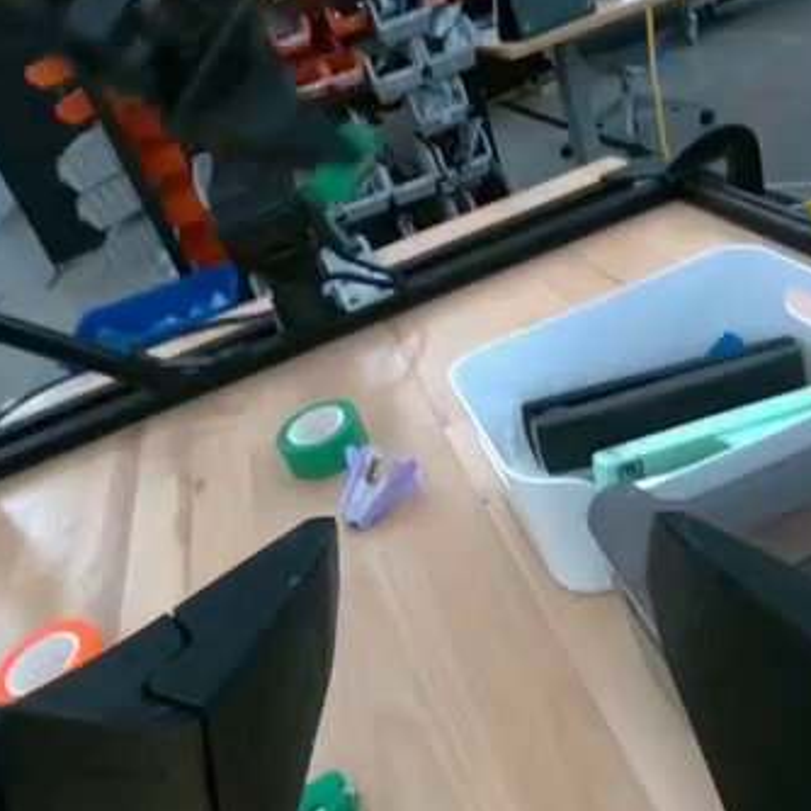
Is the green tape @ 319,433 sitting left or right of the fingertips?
Should be left.
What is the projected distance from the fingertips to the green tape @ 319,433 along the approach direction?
Around 407 millimetres to go.
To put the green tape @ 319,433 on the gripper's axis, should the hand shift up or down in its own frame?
It's down.
